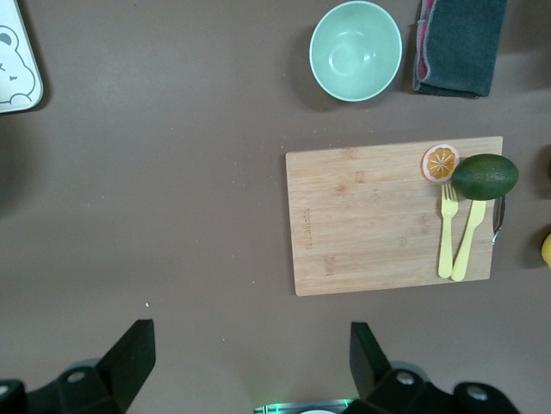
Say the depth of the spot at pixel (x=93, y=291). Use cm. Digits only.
56.2
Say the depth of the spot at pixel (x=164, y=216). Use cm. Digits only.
53.2
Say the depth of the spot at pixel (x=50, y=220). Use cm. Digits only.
52.9
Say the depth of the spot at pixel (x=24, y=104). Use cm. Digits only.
48.1
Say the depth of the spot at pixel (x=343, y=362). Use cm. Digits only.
60.7
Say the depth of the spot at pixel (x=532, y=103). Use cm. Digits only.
49.7
